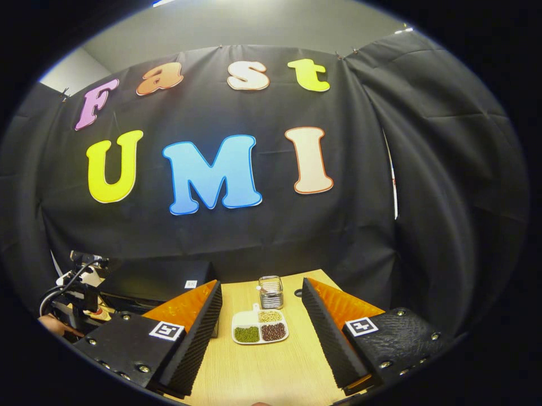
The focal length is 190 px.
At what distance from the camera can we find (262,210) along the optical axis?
2.088 ft

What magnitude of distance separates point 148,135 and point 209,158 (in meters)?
0.27

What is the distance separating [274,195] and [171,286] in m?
0.47

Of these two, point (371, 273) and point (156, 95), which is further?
point (371, 273)

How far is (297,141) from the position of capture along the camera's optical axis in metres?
0.63

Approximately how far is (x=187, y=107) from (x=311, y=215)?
66.4 centimetres

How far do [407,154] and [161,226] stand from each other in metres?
0.97

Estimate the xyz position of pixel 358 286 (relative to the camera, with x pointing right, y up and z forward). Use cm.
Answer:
(41.3, -43.1, 67.7)

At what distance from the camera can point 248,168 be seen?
1.981 ft

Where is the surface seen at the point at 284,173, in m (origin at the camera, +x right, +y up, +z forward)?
(0.050, 0.117, 0.635)

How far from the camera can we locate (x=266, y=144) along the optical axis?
609mm

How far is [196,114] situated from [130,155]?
0.30m

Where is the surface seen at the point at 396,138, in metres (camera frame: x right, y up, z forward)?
(0.508, 0.293, 0.548)

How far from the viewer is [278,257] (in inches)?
26.55

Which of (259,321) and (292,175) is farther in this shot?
(292,175)

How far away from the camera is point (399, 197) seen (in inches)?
23.52

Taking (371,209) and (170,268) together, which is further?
(371,209)

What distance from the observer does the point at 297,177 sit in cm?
64.6

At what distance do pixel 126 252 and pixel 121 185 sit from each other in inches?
12.36

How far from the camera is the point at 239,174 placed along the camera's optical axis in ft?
1.97

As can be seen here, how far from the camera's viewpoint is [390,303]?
597mm
